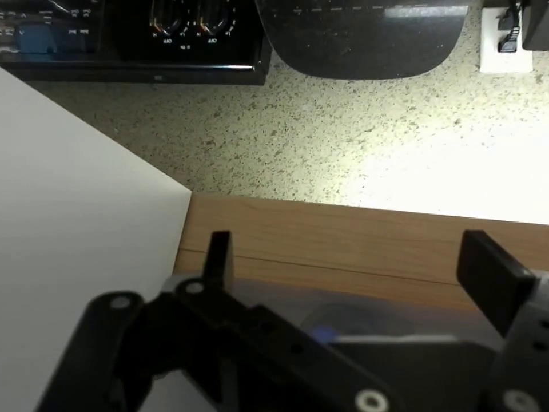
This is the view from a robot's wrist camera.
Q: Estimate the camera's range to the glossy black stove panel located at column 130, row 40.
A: 25.3 in
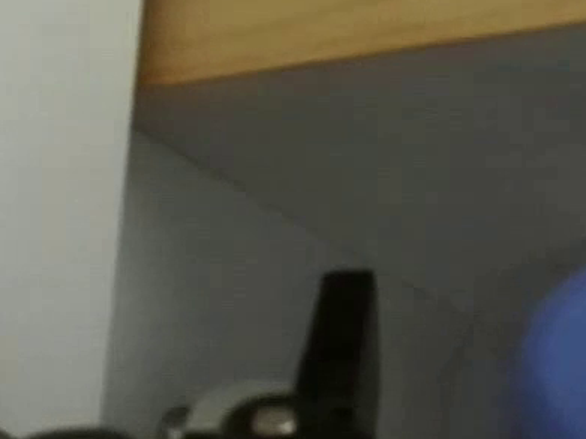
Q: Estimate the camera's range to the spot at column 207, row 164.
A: 7.4 in
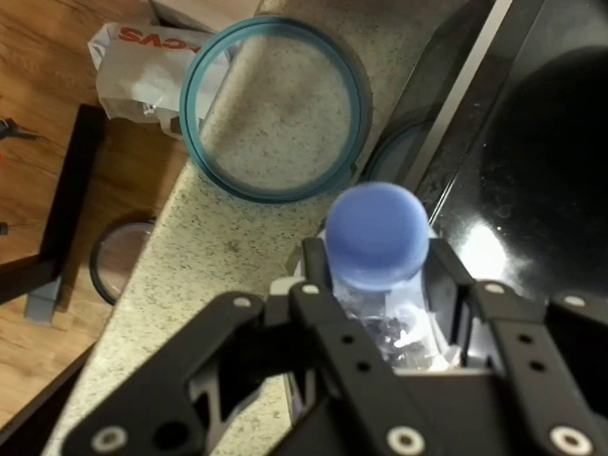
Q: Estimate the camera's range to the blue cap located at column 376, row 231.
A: 5.9 in
